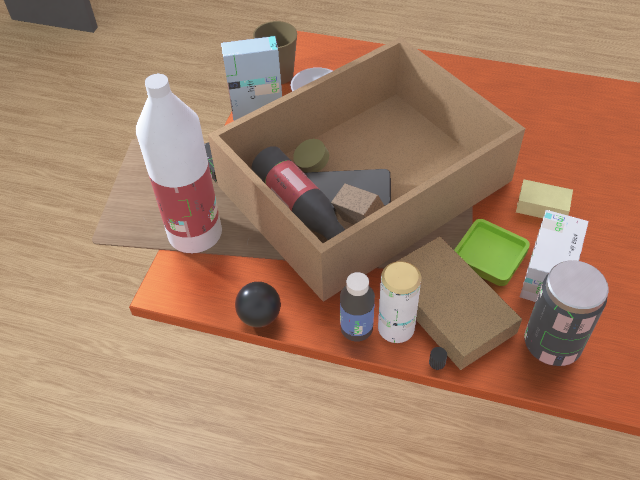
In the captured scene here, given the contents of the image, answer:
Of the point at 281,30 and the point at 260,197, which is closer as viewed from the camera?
the point at 260,197

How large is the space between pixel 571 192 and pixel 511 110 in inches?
9.42

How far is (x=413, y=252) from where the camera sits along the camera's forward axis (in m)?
1.118

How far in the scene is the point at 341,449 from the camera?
1923 mm

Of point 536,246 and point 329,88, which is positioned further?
point 329,88

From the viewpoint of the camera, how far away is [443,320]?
3.419 ft

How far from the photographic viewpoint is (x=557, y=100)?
138.1 cm

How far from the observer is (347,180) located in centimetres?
123.2

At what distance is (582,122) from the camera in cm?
134.2

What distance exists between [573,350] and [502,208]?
301mm

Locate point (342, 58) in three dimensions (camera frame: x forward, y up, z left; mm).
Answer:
(1475, 361, -45)

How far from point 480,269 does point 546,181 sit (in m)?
0.241

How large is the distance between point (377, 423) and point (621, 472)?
0.622m

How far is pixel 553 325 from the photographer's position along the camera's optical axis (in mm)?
968

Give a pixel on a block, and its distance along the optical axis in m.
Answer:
[543,199], 1.192 m

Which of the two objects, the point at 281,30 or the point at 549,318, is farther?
the point at 281,30

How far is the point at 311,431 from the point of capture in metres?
1.956

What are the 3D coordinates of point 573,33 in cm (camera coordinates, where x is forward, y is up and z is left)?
(297.2, 82.8, -101.6)
